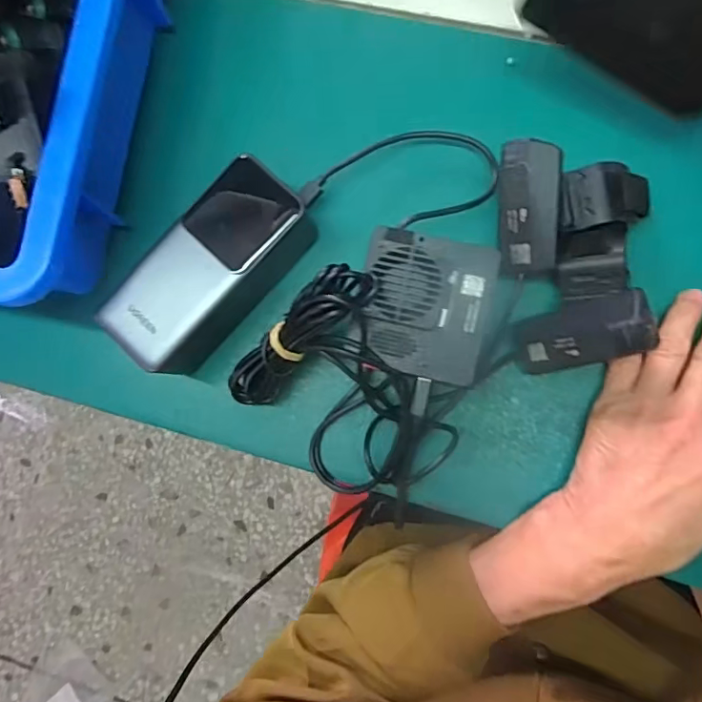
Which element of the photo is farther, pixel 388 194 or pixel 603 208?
pixel 388 194

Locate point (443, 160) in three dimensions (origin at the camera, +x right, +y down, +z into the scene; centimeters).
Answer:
(5.7, -11.9, 33.2)

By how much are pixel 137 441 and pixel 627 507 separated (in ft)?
3.485

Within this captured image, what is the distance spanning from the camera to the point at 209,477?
1.113 meters

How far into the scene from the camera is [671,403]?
276mm

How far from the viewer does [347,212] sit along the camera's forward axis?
341 mm

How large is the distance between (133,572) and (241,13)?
3.612 feet

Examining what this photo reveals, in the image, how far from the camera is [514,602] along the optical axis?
282 mm

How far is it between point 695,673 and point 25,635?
126.0 cm

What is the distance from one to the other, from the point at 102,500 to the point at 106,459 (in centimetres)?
8.9

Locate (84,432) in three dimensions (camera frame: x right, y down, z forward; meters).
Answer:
(-0.580, 0.177, 1.158)

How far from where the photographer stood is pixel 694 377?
0.923 ft

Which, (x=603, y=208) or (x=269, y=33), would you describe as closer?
(x=603, y=208)

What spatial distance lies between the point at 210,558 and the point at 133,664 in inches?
10.71

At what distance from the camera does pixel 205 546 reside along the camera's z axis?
1.106 metres

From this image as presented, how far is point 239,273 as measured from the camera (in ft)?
0.956

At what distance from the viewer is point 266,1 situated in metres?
0.360

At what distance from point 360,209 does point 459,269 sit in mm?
89

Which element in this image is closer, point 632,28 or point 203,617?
point 632,28

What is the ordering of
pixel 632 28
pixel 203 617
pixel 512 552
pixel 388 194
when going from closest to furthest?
pixel 632 28, pixel 512 552, pixel 388 194, pixel 203 617

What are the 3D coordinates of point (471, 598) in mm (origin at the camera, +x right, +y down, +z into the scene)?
(68, 140, 300)

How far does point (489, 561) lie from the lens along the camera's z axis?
0.975 ft

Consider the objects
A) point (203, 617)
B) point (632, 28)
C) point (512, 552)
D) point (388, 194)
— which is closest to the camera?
point (632, 28)
